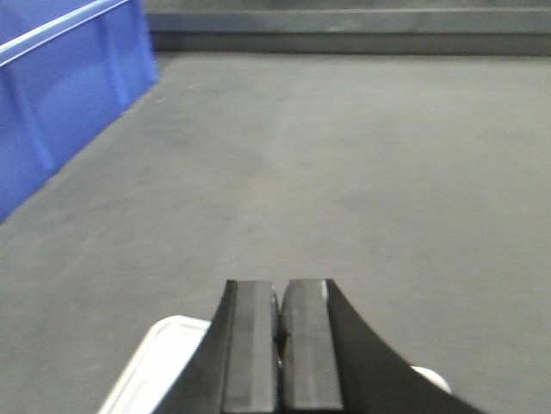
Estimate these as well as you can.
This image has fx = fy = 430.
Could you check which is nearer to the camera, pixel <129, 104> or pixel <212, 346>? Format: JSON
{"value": "pixel <212, 346>"}

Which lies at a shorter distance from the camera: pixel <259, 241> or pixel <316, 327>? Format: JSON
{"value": "pixel <316, 327>"}

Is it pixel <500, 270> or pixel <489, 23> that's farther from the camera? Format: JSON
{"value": "pixel <489, 23>"}

